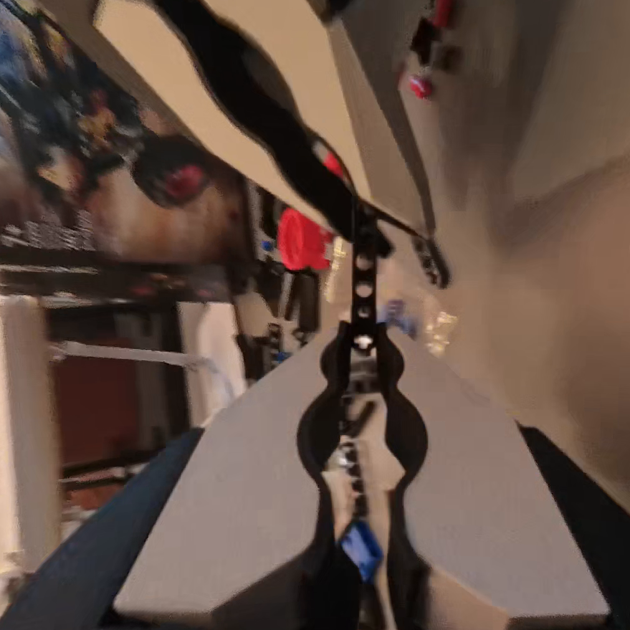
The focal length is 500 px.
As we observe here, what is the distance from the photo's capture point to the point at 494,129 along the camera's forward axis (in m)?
0.165

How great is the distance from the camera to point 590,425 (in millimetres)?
130

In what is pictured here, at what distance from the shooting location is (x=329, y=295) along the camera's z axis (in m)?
0.267

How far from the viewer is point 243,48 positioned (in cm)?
15.9

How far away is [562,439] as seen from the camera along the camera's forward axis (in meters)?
0.138

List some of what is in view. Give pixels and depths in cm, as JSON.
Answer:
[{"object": "long black holed lego beam", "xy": [364, 276], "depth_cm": 15.0}]

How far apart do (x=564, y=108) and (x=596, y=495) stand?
11.0cm

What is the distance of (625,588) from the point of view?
0.190 ft

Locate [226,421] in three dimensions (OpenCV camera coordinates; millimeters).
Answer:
(-17, 21, 97)

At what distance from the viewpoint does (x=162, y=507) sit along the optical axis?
3.05 inches

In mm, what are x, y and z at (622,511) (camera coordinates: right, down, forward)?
(48, 30, 69)

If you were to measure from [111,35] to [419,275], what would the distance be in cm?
12.3

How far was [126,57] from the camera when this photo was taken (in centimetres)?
16.1
